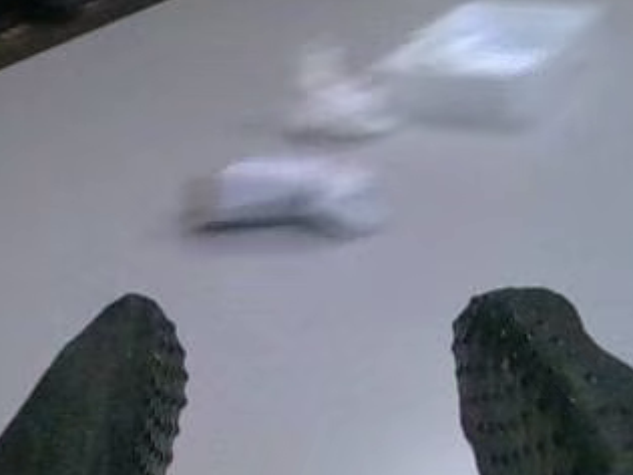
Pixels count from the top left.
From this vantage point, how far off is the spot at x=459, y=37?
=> 57.4 cm
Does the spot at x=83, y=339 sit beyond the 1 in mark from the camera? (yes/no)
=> yes
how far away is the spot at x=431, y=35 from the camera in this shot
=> 58.8 cm
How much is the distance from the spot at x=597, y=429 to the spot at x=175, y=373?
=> 4.8 cm
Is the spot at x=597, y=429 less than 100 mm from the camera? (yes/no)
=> yes
